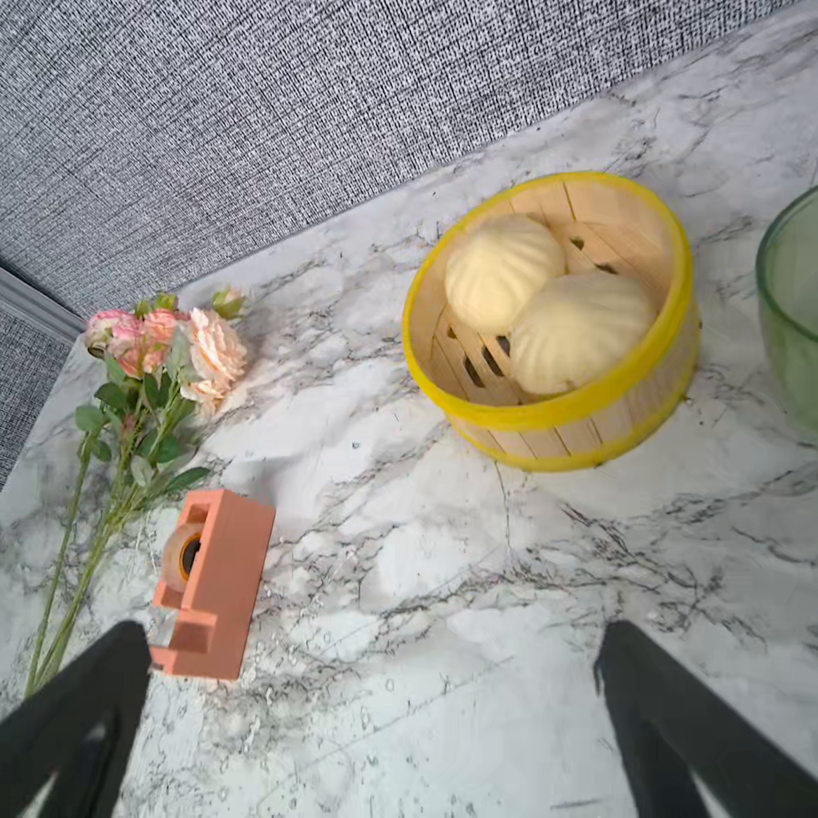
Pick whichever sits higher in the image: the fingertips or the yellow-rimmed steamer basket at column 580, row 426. The yellow-rimmed steamer basket at column 580, row 426 is higher in the image.
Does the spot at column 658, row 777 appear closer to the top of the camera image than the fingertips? No.
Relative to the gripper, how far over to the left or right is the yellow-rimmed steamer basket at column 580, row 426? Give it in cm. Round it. Probably 10 centimeters to the right.
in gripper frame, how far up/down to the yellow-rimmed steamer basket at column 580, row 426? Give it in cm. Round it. Move the gripper 4 centimeters down.
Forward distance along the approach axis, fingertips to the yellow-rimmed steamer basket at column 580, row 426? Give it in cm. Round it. That'd be 15 centimeters.
